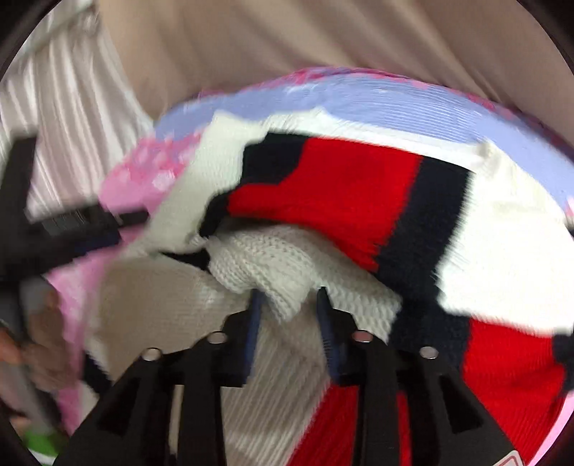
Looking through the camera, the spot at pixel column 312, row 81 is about 33.2 centimeters away.
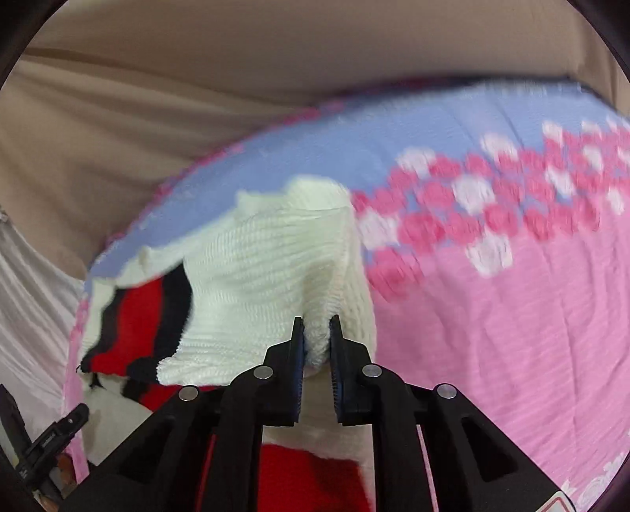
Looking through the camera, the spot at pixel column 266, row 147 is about 34.8 centimeters away.
